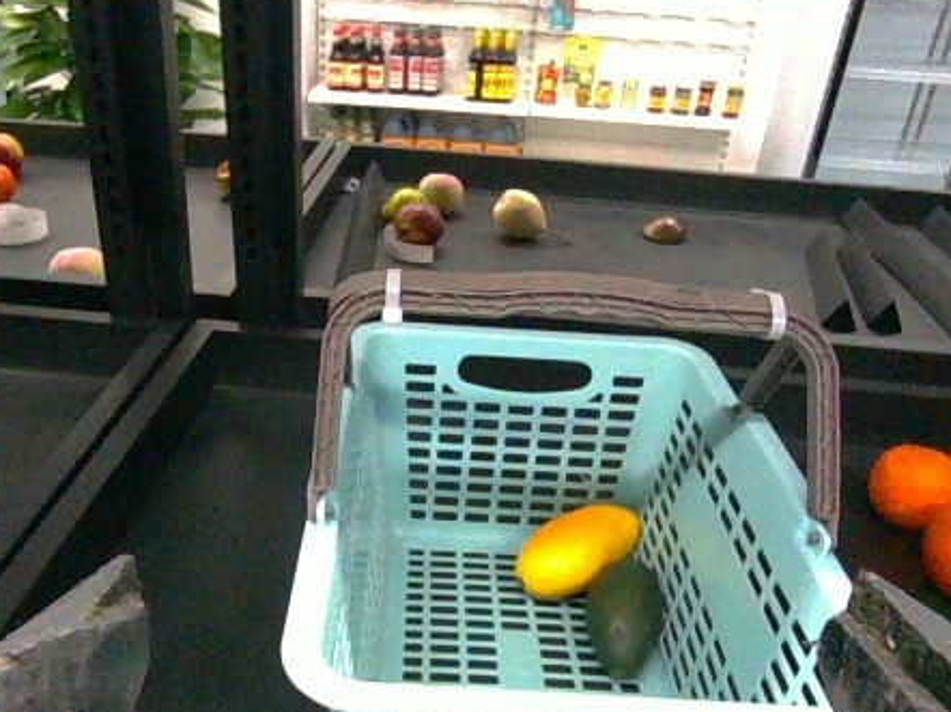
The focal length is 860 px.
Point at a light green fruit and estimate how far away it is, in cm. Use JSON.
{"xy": [407, 194], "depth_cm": 145.7}
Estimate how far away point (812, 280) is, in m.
1.373
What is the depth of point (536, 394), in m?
0.682
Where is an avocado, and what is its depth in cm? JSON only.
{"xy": [622, 599], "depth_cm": 62.4}
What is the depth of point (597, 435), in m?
0.701
